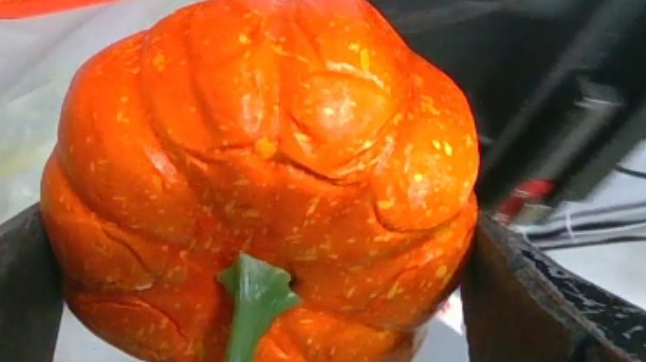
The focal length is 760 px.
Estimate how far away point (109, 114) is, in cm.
11.4
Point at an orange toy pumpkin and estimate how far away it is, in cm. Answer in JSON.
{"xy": [261, 193], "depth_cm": 11.1}
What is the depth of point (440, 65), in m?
0.18
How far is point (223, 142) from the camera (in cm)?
10.9
